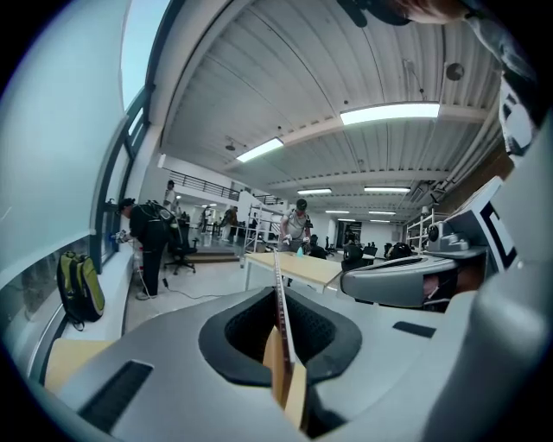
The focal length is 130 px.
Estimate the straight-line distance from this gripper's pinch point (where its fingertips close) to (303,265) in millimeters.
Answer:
1366

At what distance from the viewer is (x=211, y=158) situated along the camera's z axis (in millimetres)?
3283

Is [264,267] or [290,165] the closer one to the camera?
[264,267]

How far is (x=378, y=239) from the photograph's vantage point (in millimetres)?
4842

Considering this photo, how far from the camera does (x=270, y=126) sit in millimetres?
1983

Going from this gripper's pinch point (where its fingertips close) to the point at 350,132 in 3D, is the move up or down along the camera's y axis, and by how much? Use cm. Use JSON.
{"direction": "up", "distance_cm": 162.3}

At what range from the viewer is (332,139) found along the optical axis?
207.8cm

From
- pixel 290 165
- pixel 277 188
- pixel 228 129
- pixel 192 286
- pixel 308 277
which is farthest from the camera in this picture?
pixel 277 188

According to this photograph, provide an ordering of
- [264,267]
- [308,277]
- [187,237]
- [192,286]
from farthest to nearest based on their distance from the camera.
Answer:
[187,237], [192,286], [264,267], [308,277]

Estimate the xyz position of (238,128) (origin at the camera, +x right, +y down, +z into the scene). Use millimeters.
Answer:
(-687, -1813, 2088)

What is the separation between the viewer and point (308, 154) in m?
2.730

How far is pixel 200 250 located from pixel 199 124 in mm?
2973

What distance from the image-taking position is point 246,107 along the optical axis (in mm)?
1590

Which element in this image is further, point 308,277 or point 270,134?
point 270,134

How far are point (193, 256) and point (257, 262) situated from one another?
2.342m

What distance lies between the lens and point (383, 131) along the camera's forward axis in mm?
1503

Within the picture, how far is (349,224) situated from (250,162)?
4757 millimetres

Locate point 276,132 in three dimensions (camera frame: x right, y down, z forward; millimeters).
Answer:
(10, -1700, 2124)

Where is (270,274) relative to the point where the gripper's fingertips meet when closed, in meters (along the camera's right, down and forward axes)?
(-0.119, 1.165, 2.917)

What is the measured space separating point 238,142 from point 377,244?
6.342 meters

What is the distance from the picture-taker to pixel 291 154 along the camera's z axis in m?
2.837

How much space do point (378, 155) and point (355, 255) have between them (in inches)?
94.92

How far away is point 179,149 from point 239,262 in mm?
3501

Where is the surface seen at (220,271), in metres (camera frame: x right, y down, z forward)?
(-1.203, 1.038, 2.668)

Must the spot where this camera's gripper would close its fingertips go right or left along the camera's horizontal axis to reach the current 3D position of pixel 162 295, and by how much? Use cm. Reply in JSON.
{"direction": "left", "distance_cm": 149.5}

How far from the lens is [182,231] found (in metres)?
2.510

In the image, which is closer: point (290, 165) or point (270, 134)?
point (270, 134)
